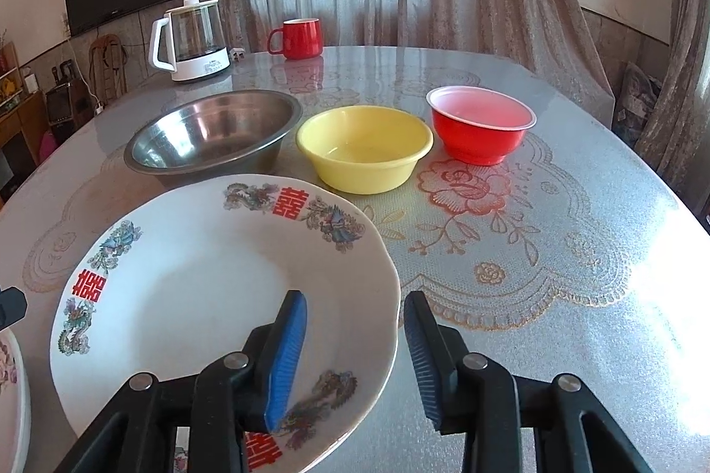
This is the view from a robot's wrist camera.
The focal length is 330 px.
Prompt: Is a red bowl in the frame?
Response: Yes.

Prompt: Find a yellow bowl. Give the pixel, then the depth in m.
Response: (x=365, y=147), 0.318 metres

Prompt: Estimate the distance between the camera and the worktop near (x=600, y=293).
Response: 0.182 metres.

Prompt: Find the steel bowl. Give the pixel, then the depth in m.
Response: (x=214, y=134), 0.321 metres

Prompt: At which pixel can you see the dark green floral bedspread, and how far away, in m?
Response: Not in view.

